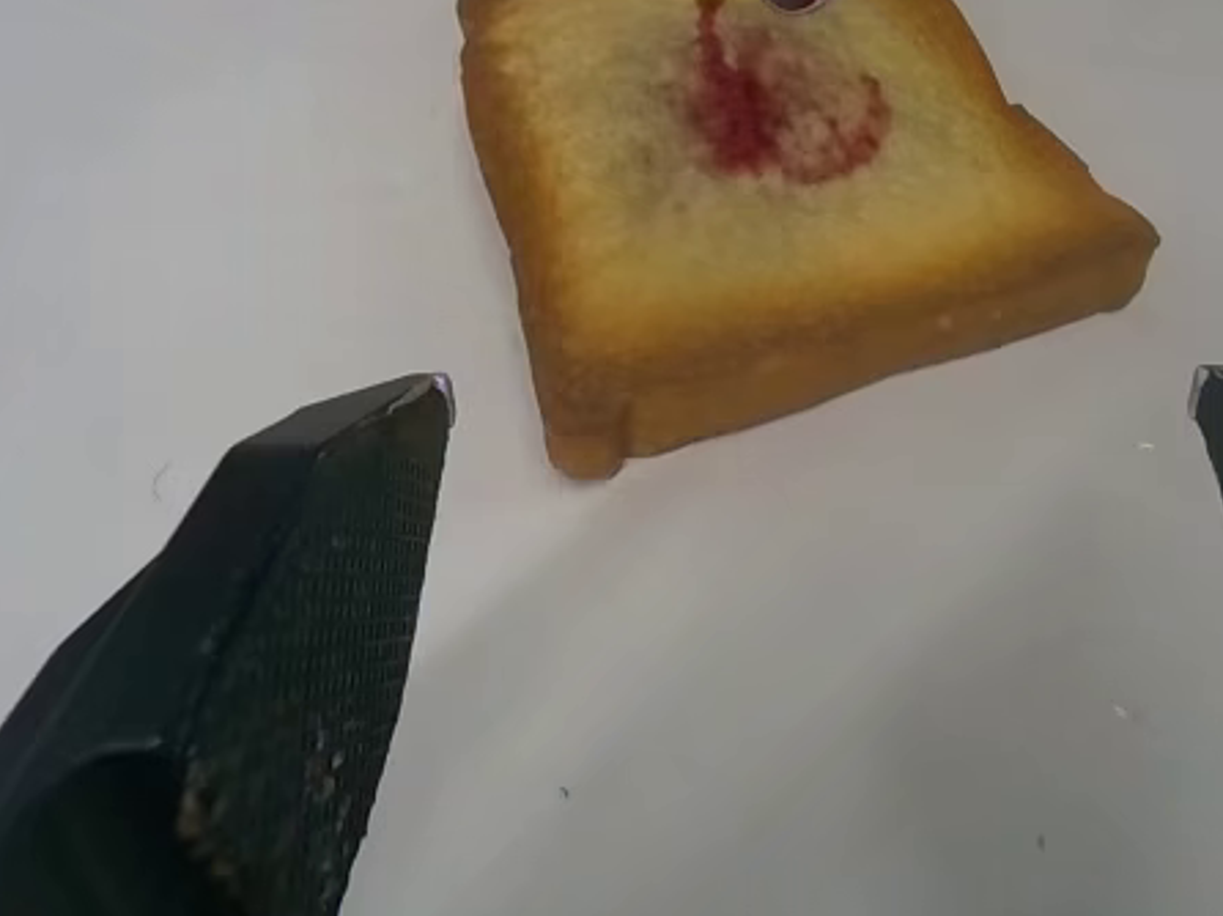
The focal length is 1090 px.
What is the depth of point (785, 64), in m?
0.216
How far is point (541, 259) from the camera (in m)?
0.186
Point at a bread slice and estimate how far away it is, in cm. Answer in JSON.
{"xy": [766, 209], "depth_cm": 19.0}
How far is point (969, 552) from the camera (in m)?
0.169
